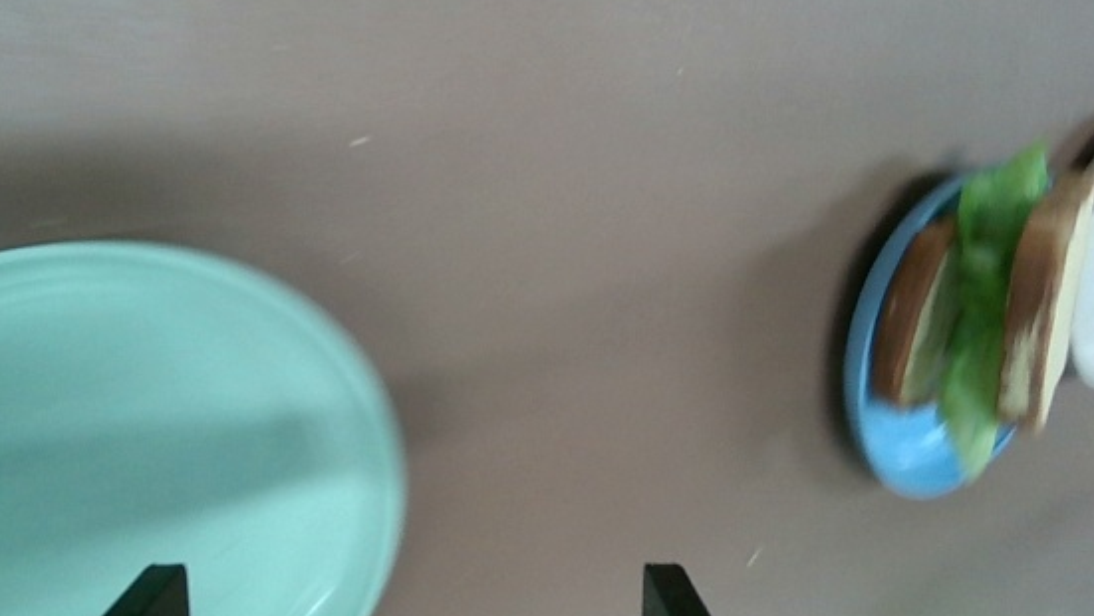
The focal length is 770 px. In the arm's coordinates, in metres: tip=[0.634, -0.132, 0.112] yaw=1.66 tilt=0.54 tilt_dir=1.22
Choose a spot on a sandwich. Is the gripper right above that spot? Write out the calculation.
Sandwich: at (993, 301)
Spot straight below the gripper: (286, 399)
Gap right in the image ≈ 0.317 m
Gap up in the image ≈ -0.007 m (as if seen from straight overhead; perspective puts the point's pixel above the landing spot)
Image right, in the arm's axes = (cos(yaw), sin(yaw)) = (cos(1.66), sin(1.66)) = (-0.089, 0.996)
Image up, in the arm's axes = (-sin(yaw), cos(yaw)) = (-0.996, -0.089)
Move = gap right × image right + gap up × image up = 0.317 × (-0.089, 0.996) + (-0.007) × (-0.996, -0.089) = (-0.021, 0.316) m
Target = tip + move = (0.634, -0.132) + (-0.021, 0.316) = (0.613, 0.184) m
Distance to move = √((-0.021)² + 0.316²) = 0.317 m
Lined up (within 0.02 m)? 0.317 ≥ 0.02, so no
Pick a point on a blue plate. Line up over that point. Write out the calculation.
Blue plate: at (900, 454)
Spot straight below the gripper: (286, 399)
Gap right in the image ≈ 0.358 m
Gap up in the image ≈ -0.125 m
Image right, in the arm's axes = (cos(yaw), sin(yaw)) = (cos(1.66), sin(1.66)) = (-0.089, 0.996)
Image up, in the arm's axes = (-sin(yaw), cos(yaw)) = (-0.996, -0.089)
Move = gap right × image right + gap up × image up = 0.358 × (-0.089, 0.996) + (-0.125) × (-0.996, -0.089) = (0.093, 0.368) m
Target = tip + move = (0.634, -0.132) + (0.093, 0.368) = (0.727, 0.236) m
Distance to move = √(0.093² + 0.368²) = 0.380 m
Lined up already (within 0.02 m)? 0.380 ≥ 0.02, so no
